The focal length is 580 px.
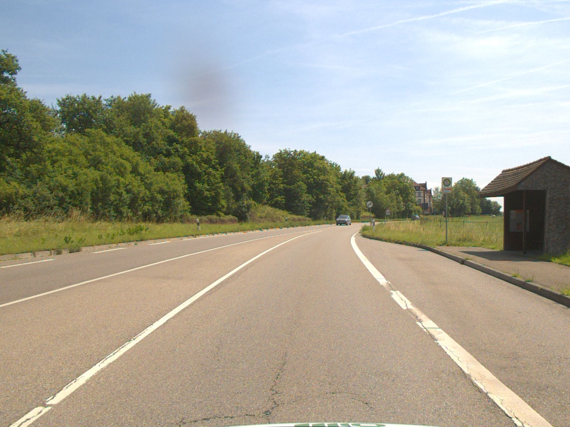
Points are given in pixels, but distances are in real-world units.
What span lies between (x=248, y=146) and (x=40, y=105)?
36.0m

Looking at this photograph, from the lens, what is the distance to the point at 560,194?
716 inches

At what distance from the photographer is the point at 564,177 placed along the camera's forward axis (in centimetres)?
1819

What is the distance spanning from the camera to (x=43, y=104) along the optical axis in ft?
122

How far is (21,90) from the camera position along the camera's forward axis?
39.5 m

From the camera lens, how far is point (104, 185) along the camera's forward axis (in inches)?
1568

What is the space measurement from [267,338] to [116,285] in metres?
6.53

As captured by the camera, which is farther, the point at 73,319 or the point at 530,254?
the point at 530,254

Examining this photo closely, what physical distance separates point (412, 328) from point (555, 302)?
3801 millimetres

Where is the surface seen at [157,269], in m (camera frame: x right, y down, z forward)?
(-3.55, 1.50, 16.18)

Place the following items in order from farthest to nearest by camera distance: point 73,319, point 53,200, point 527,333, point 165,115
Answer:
point 165,115, point 53,200, point 73,319, point 527,333

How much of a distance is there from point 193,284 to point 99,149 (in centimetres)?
3308

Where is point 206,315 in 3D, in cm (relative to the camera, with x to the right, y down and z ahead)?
(-120, 150, 895)

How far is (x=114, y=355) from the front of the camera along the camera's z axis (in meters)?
6.33

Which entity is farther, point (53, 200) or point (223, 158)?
point (223, 158)

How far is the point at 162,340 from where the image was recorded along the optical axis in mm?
7154

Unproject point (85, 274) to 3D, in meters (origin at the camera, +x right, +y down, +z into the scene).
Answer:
(-5.10, 1.50, 14.98)

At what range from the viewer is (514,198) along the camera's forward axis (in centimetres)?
2276

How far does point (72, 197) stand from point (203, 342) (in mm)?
32499

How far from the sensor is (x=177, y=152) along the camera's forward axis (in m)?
59.7

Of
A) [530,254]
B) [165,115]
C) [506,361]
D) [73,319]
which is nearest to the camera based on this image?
[506,361]

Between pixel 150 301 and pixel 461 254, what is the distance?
13.2 m

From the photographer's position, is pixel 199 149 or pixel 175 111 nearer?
pixel 199 149
